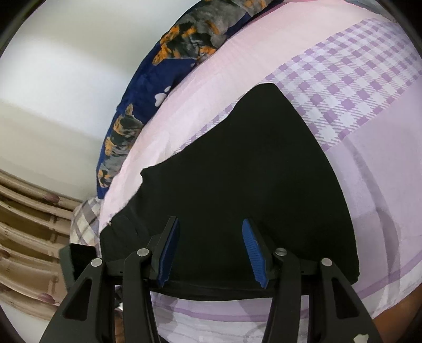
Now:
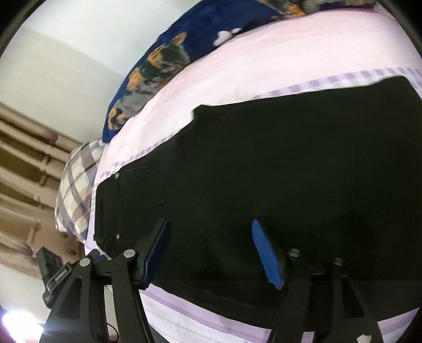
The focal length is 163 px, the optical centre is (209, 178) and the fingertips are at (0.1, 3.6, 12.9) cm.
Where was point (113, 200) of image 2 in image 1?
[113, 244]
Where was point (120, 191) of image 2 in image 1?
[116, 237]
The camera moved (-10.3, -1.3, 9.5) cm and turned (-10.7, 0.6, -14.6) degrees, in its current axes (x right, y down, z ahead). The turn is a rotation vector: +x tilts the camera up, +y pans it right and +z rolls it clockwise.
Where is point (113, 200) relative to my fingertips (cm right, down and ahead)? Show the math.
Match in image 1: (113, 244)
Lens distortion: too large to triangulate
Depth by eye ≈ 26.7 cm
Right of the camera ≈ -18.2 cm
Down from the camera ≈ 4.1 cm
Offset = (right, down, depth) - fingertips = (-18.2, 4.1, 26.7) - (0.1, 3.6, 12.9) = (-18.3, 0.5, 13.8) cm
Between the fingers? no
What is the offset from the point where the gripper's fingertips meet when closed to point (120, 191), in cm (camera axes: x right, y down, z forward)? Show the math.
Match in image 1: (116, 237)
Lens distortion: too large to triangulate
Depth by eye ≈ 25.9 cm
Right of the camera ≈ -15.8 cm
Down from the camera ≈ 2.3 cm
Offset = (right, down, depth) - fingertips = (-15.8, 2.3, 25.9) - (0.1, 3.6, 12.9) = (-15.9, -1.3, 13.0) cm
Between the fingers? no
